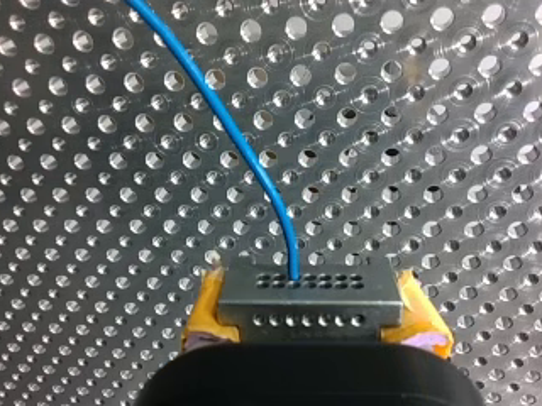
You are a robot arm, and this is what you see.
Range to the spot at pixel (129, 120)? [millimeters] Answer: 259 mm
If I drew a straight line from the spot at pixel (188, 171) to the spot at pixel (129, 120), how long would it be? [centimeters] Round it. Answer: 4 cm
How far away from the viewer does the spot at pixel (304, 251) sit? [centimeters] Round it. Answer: 28 cm
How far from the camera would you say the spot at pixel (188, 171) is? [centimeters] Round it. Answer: 27 cm
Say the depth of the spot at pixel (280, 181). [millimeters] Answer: 258 mm
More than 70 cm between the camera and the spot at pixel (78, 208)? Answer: no
